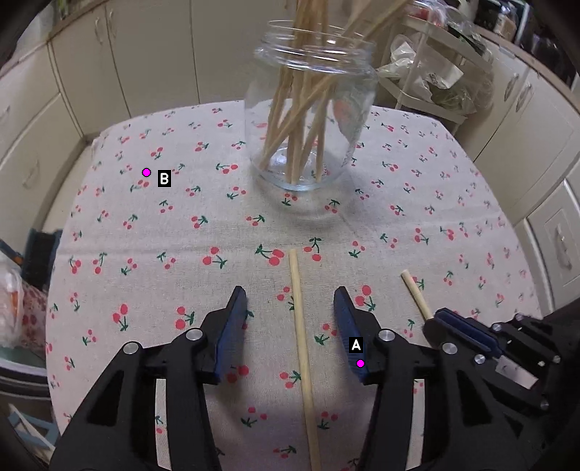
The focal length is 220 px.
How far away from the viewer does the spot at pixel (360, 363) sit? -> 0.068 m
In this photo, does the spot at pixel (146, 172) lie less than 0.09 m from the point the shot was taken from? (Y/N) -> N
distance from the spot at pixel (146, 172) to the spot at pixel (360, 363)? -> 0.211 m
